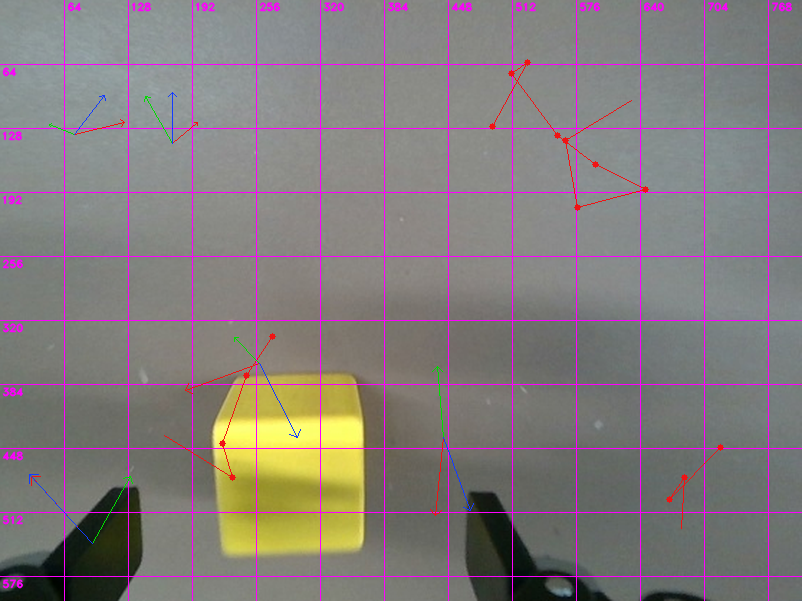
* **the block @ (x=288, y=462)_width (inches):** 2
